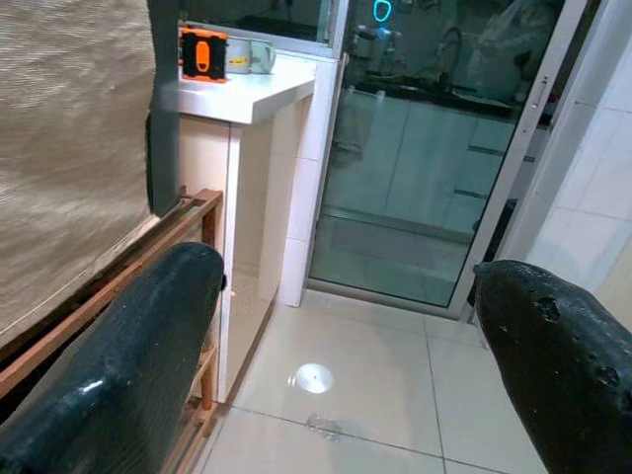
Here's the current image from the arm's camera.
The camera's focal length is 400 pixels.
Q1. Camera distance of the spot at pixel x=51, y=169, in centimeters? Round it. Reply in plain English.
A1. I'd say 31 cm.

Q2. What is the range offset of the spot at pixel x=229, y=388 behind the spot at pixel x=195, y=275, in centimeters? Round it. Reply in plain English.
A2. 85 cm, approximately.

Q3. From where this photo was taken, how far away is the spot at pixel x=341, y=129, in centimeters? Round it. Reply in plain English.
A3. Around 123 cm.

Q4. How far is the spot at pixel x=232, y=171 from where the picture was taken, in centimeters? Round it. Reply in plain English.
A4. Estimated at 67 cm.

